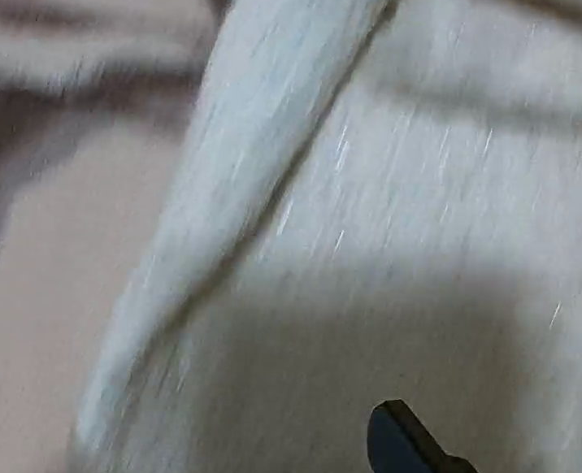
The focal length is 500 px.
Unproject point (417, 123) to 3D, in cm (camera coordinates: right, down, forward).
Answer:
(4.2, -3.6, 15.6)

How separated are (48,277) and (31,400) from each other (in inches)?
1.79

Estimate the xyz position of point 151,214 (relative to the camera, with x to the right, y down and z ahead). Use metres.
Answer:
(-0.044, -0.007, 0.156)

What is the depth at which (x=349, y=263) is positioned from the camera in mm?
150

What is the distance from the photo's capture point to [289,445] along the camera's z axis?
0.14 m

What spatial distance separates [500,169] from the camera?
0.500 feet

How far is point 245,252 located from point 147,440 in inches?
2.62

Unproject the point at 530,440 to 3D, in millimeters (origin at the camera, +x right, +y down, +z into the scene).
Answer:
(81, 62, 139)

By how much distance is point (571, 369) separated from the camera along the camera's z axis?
0.463ft

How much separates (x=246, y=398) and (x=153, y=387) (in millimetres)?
29

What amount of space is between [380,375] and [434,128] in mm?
79

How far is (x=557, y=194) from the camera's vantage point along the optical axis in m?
0.15

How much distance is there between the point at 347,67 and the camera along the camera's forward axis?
160 millimetres

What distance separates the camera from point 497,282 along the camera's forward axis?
14.7cm

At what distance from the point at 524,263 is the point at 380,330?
5.2 cm

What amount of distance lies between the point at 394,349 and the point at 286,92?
0.09 m

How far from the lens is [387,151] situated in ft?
0.51

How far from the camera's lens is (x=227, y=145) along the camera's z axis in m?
0.15
